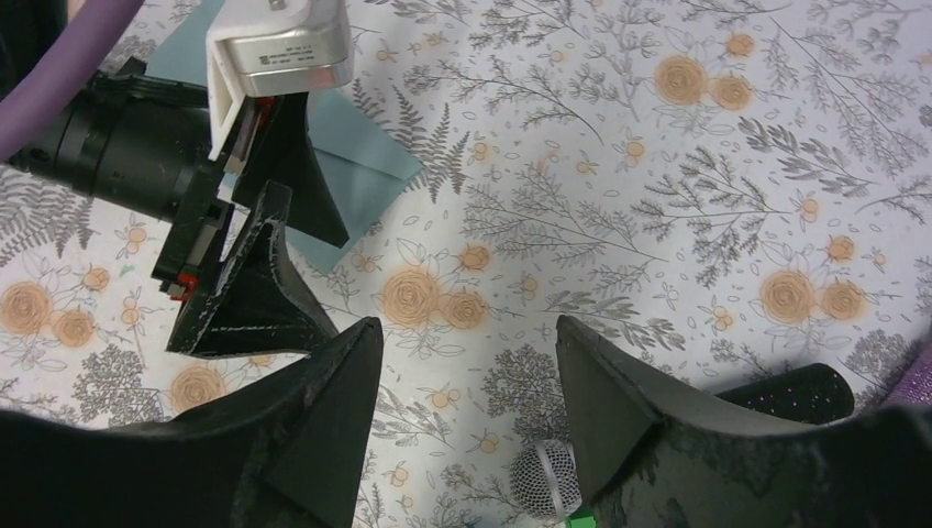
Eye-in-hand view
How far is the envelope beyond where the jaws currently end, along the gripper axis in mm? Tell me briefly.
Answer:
Still 208 millimeters.
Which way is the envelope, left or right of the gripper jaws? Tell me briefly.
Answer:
Left.
